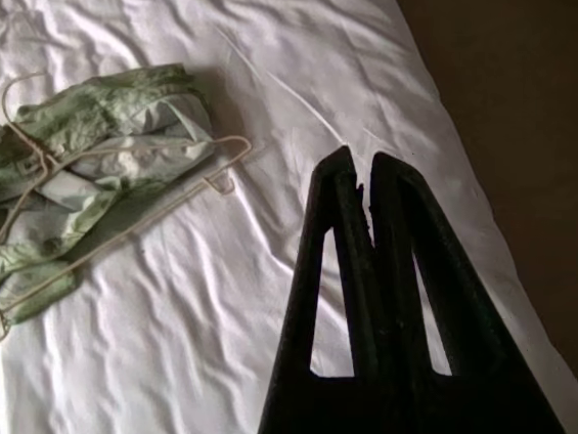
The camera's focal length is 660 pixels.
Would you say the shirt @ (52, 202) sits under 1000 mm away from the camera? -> yep
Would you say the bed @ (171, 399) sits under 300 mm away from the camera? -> nope
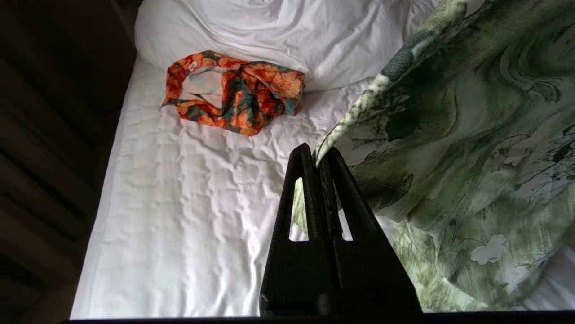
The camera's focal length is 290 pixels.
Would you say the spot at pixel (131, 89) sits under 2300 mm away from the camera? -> yep
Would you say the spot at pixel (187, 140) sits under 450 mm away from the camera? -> nope
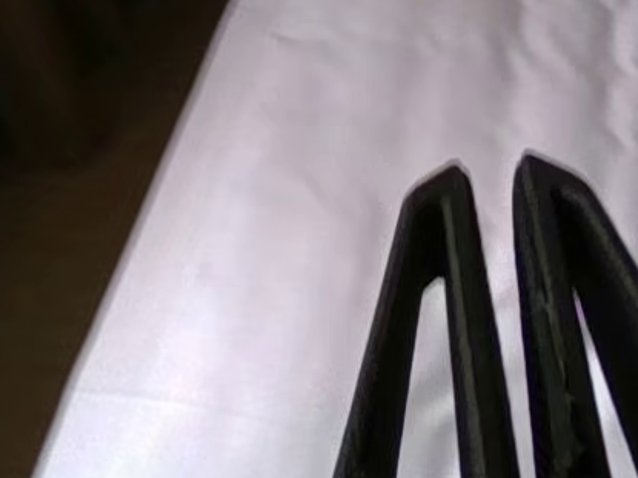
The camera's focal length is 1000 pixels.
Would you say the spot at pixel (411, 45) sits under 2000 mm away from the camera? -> yep
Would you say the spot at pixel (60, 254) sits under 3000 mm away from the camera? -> yep
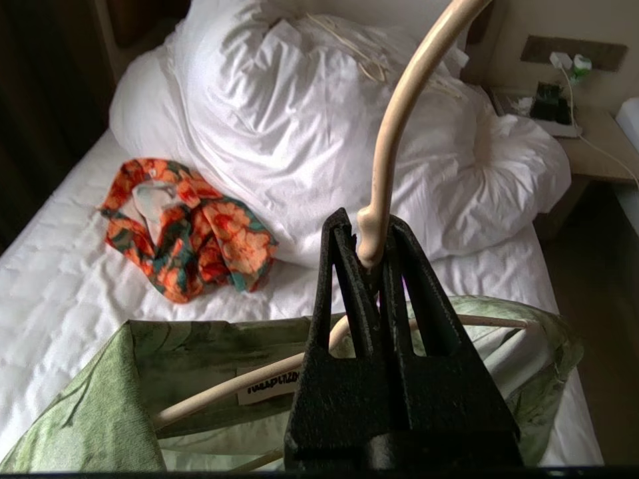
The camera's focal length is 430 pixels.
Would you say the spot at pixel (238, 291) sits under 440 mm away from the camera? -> nope
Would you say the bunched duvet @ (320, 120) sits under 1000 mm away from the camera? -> yep
